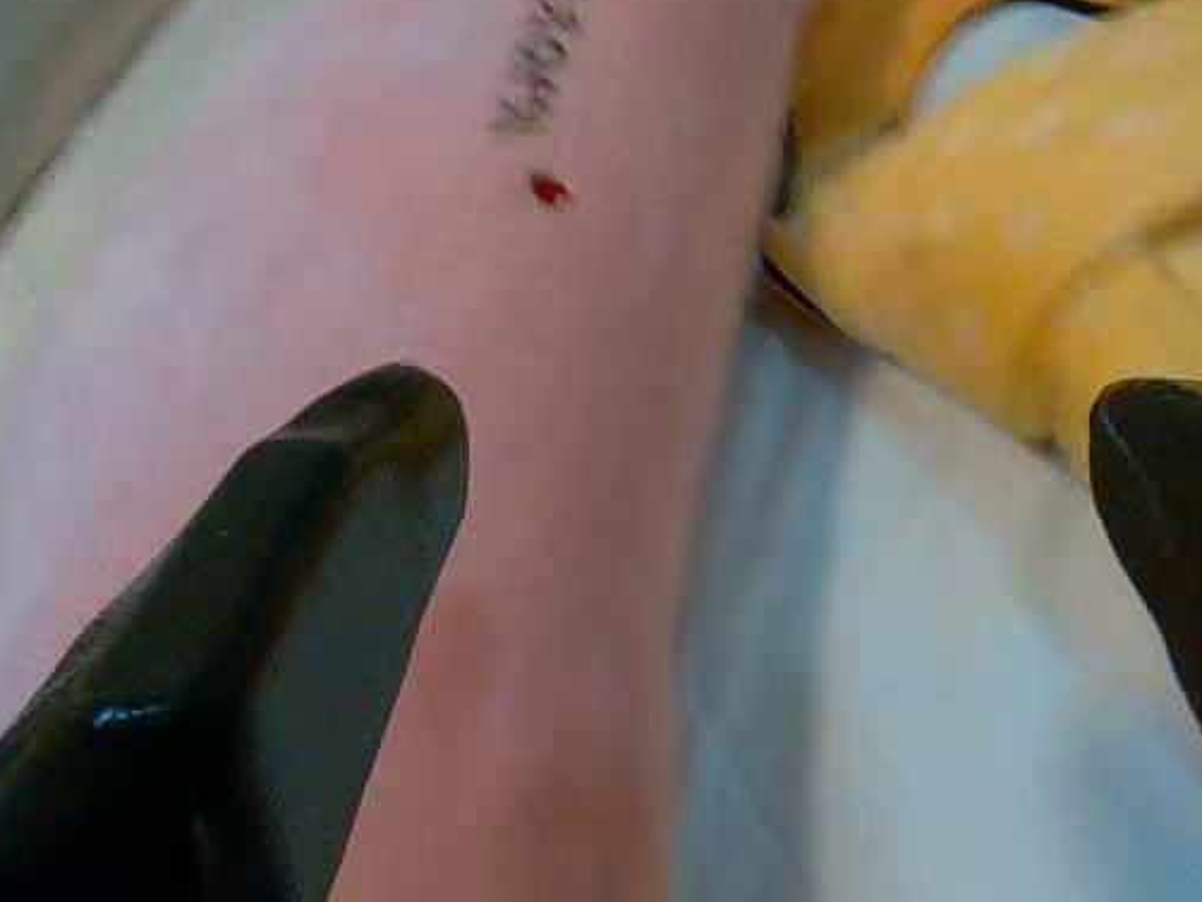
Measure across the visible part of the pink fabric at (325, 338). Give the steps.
Actual size ≈ 15.9 cm
Opposite edges: (80, 285), (712, 423)
Apparent size = √((712 − 80)² + (423 − 285)²) = 647 px
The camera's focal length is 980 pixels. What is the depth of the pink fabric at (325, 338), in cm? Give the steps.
Depth = focal length × actual size ÷ apparent size = 980 × 15.9 ÷ 647 = 24.1 cm
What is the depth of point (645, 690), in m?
0.209
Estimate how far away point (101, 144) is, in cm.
84.2
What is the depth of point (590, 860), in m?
0.186
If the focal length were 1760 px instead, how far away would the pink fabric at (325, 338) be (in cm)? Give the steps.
Depth = focal length × actual size ÷ apparent size = 1760 × 15.9 ÷ 647 = 43.3 cm
